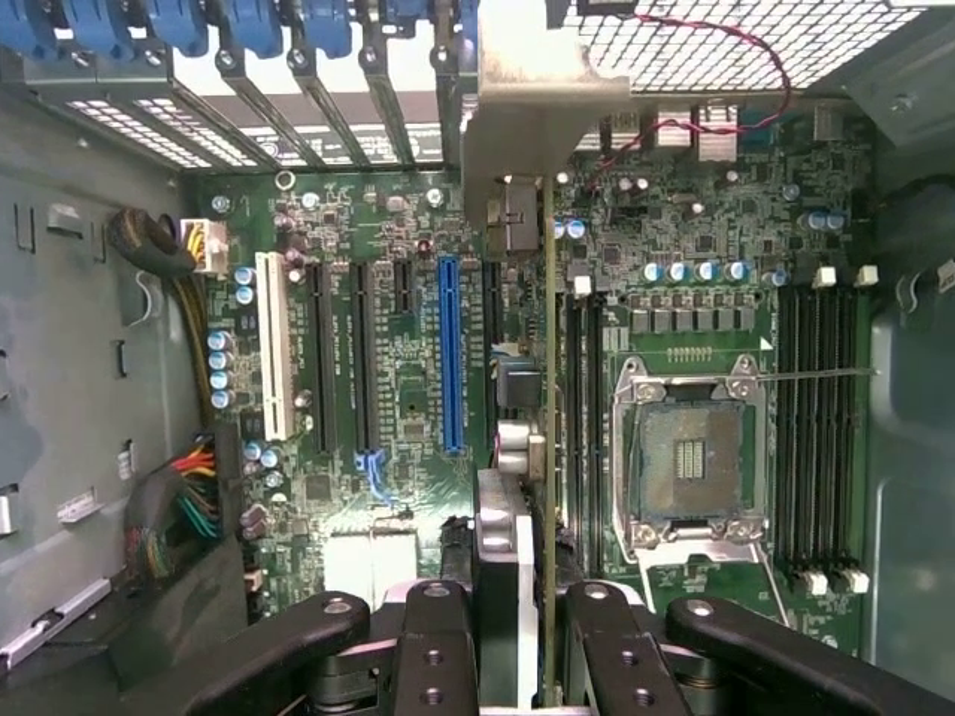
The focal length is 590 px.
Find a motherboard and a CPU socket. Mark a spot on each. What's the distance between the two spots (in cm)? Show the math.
Motherboard: at (702, 254), depth: about 28.1 cm
CPU socket: at (688, 455), depth: about 28.7 cm
Offset in the image plane: about 9.8 cm
Depth offset = 28.7 - 28.1 = 0.6 cm
Straight-line distance = sqrt(offset in the image plane^2 + depth offset^2) = sqrt(9.8^2 + 0.6^2) = 9.8 cm
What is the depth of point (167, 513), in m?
0.226
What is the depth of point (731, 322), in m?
0.277
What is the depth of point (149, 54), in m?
0.162
